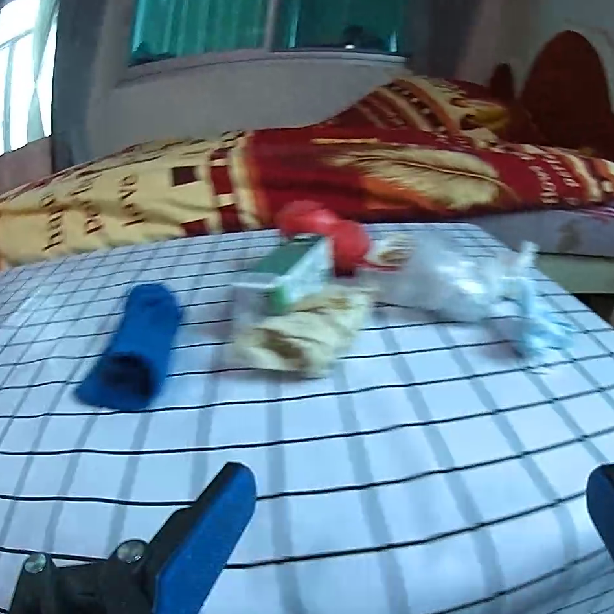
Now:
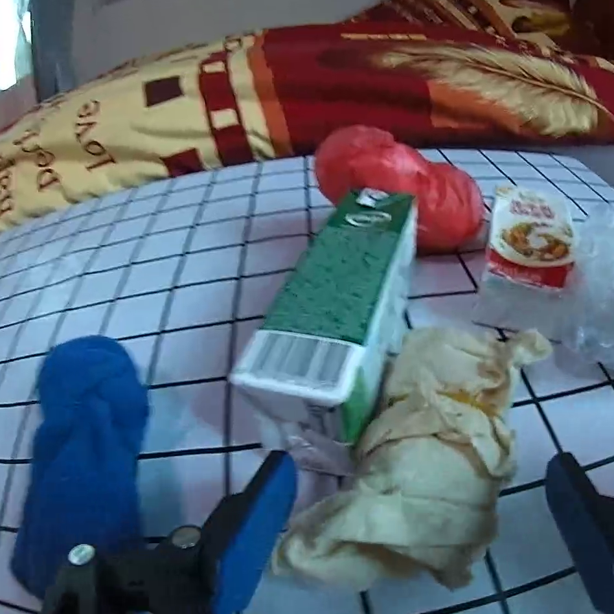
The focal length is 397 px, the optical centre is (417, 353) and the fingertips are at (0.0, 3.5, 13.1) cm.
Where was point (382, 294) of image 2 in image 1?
[300, 263]
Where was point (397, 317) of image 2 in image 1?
[313, 288]
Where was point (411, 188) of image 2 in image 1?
[328, 231]
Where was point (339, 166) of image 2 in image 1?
[286, 220]
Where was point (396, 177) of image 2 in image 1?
[319, 226]
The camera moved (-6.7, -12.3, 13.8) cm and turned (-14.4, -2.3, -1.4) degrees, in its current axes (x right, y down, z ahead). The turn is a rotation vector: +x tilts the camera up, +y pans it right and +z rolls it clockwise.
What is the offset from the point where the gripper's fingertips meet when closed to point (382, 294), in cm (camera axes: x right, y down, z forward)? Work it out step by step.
Same point in image 1: (300, 263)
Lens distortion: small
With the camera's turn undone = (300, 263) rotated by (14.4, 2.3, 1.4) degrees = (311, 148)
Disparity in y = 148 - 294 = -146 px
Pixels from centre = 148 - 353 = -205 px
Depth = (focal length * move down - pixels from centre * move ahead) / disparity = (397 * (-12.3) - (-205) * 13.8) / (-146) = (-4883.1 - (-2829)) / (-146) = -2054.1 / (-146) = 14.1 cm
Right of the camera = (x - centre x) * depth / focal length = (382 - 417) * 14.1 / 397 = -1.2 cm
Down from the camera = (y - centre y) * depth / focal length = (294 - 353) * 14.1 / 397 = -2.1 cm
Offset = (right, down, depth) - fingertips = (-1.2, -2.1, 14.1) - (0.0, 3.5, 13.1) = (-1.2, -5.6, 1.0) cm
Between the fingers? no
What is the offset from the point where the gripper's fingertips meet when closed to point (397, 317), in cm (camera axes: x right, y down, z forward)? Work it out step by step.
Same point in image 1: (313, 288)
Lens distortion: small
With the camera's turn undone = (313, 288) rotated by (14.4, 2.3, 1.4) degrees = (326, 177)
Disparity in y = 177 - 317 = -140 px
Pixels from centre = 177 - 353 = -176 px
Depth = (focal length * move down - pixels from centre * move ahead) / disparity = (397 * (-12.3) - (-176) * 13.8) / (-140) = (-4883.1 - (-2428.8)) / (-140) = -2454.3 / (-140) = 17.5 cm
Right of the camera = (x - centre x) * depth / focal length = (397 - 417) * 17.5 / 397 = -0.9 cm
Down from the camera = (y - centre y) * depth / focal length = (317 - 353) * 17.5 / 397 = -1.6 cm
Offset = (right, down, depth) - fingertips = (-0.9, -1.6, 17.5) - (0.0, 3.5, 13.1) = (-0.9, -5.1, 4.4) cm
Between the fingers? no
